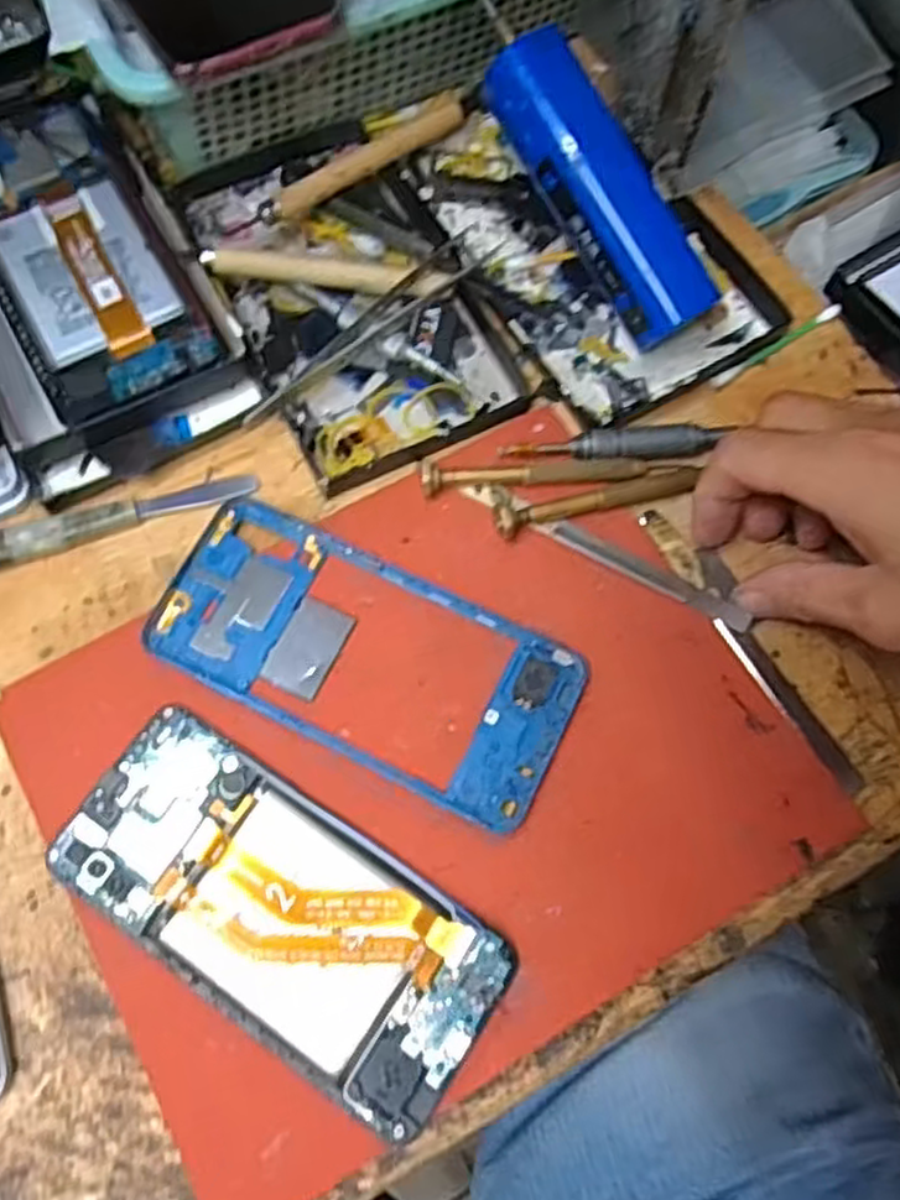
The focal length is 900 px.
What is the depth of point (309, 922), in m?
0.298
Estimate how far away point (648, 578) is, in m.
0.350
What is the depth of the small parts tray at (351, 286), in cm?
39.8
